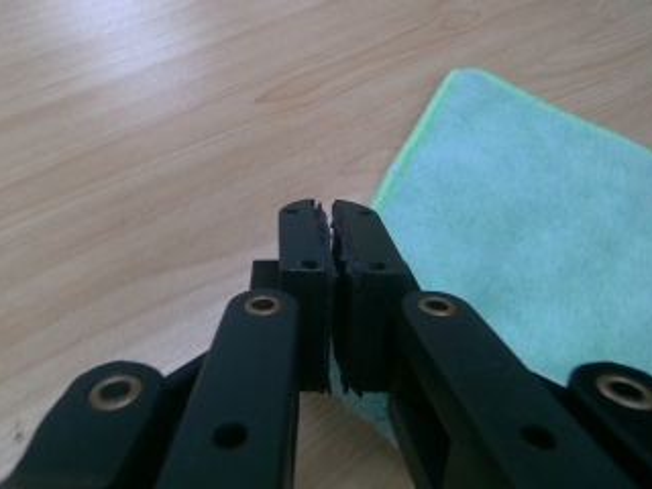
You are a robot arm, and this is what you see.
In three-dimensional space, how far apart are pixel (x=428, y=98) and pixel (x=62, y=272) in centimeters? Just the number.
18
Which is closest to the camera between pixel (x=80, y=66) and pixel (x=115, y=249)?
pixel (x=115, y=249)
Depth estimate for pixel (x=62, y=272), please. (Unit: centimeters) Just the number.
15
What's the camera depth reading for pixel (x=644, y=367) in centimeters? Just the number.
17
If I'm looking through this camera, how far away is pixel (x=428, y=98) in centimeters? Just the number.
23
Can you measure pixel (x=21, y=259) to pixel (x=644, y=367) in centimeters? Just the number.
23
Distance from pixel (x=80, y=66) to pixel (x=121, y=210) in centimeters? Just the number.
9
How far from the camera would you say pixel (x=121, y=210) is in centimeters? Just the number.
17
